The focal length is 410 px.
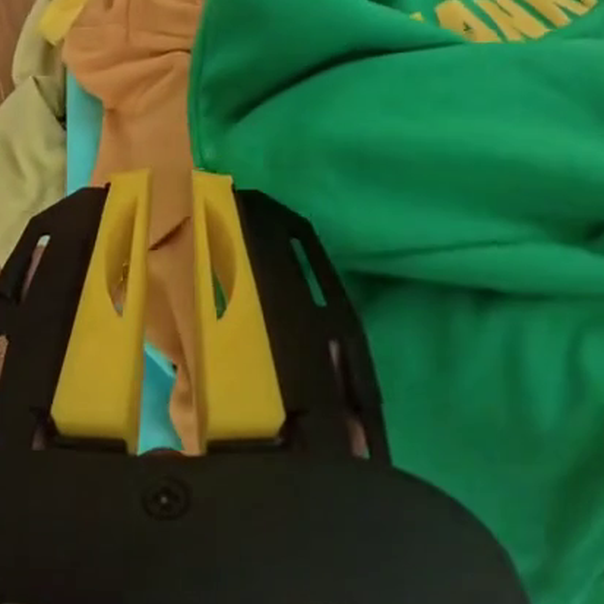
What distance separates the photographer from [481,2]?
211 mm

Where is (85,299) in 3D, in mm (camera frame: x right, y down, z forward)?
(-43, 1, 76)

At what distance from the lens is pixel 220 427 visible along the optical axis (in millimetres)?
69

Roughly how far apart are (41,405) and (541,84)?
207 mm

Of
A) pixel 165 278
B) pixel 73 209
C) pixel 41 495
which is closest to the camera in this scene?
pixel 41 495

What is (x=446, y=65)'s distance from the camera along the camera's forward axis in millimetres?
158

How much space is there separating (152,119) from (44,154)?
0.111m

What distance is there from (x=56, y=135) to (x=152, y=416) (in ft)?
0.755

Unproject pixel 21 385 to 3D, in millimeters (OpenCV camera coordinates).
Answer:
(-47, 18, 62)

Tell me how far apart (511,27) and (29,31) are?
41.1 centimetres

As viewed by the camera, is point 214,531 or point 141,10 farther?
point 141,10

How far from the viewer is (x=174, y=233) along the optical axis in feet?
0.704

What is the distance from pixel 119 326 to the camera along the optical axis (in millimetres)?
75

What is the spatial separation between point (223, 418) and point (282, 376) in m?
0.014

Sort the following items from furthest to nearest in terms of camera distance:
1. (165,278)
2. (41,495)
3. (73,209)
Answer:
(165,278)
(73,209)
(41,495)

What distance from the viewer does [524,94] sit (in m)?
0.153

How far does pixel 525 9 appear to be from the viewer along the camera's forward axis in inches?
8.43

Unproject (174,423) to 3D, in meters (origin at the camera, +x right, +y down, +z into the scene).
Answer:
(-0.060, 0.064, 0.203)

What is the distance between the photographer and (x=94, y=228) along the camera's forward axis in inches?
3.45

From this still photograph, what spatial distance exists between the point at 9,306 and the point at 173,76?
0.210m

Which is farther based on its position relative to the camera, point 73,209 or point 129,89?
point 129,89

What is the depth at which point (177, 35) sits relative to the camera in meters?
0.219

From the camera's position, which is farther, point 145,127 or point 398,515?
point 145,127
